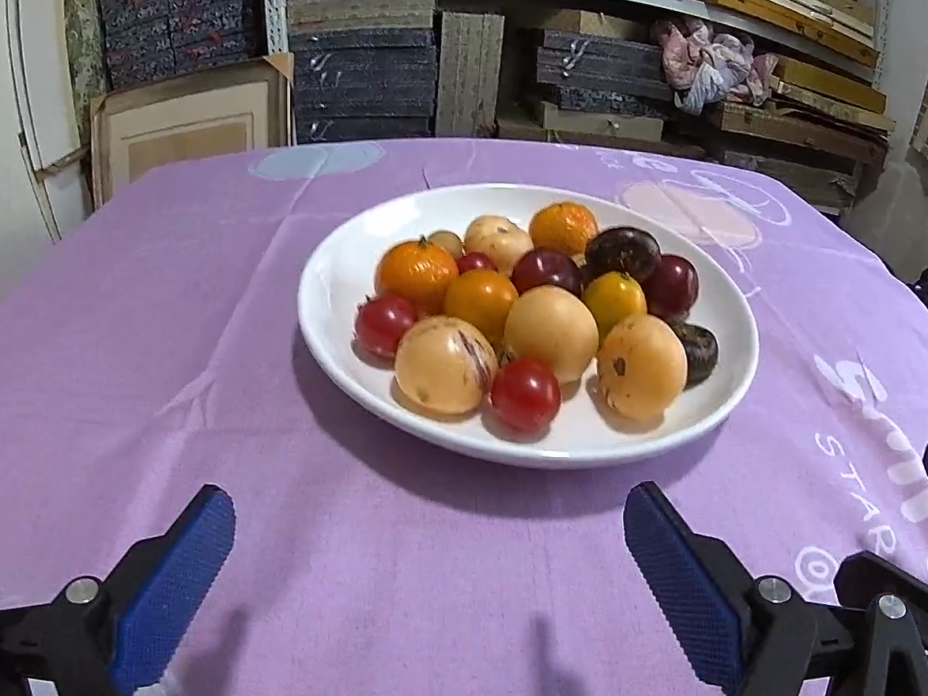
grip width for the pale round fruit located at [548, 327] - 0.04 m.
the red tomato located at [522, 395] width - 0.03 m.
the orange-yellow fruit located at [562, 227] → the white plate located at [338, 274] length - 0.14 m.
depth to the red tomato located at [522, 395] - 0.20 m.
